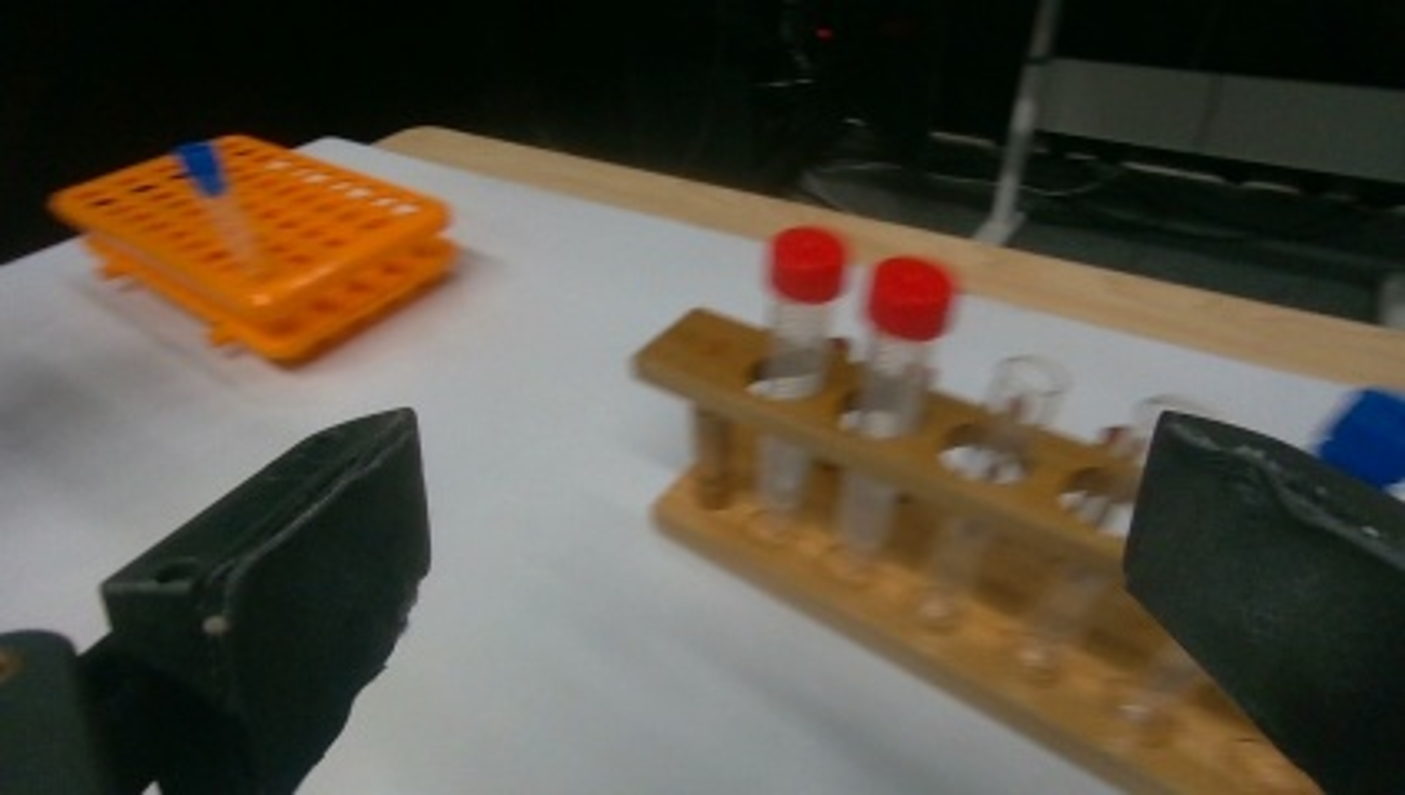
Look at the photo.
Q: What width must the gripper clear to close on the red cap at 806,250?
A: 1.7cm.
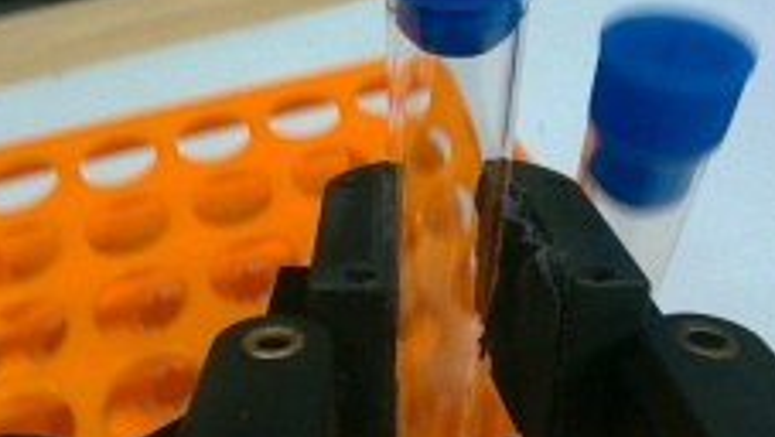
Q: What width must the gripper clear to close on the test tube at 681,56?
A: 1.4cm.
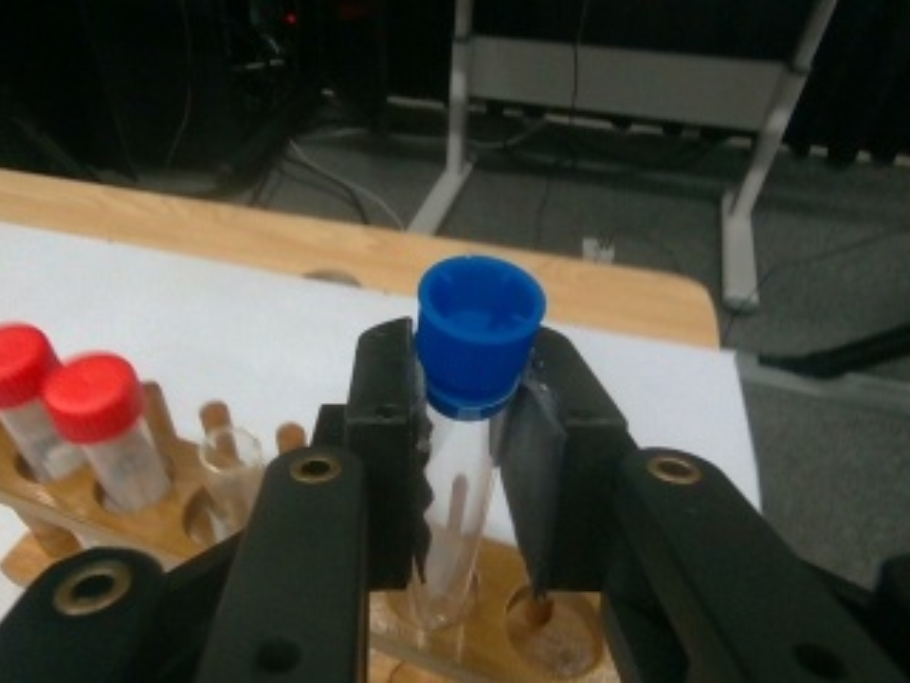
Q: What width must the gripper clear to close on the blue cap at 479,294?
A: 1.5cm.
